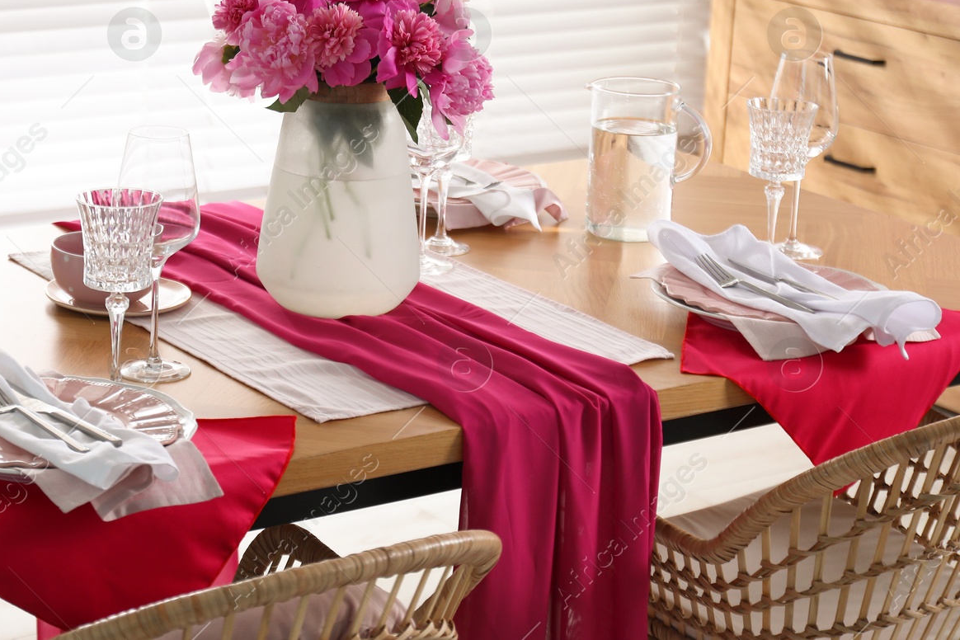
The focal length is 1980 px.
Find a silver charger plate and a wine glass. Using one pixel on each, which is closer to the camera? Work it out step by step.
Silver charger plate: at (14, 472), depth ≈ 161.3 cm
Wine glass: at (175, 224), depth ≈ 186.6 cm
Comparison: 161.3 < 186.6
Answer: silver charger plate
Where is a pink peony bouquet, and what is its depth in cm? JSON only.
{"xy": [348, 35], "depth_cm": 184.7}
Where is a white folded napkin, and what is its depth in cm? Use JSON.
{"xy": [69, 468], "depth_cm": 160.8}
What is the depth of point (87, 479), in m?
1.598
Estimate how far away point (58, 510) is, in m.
1.614
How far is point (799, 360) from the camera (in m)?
1.946
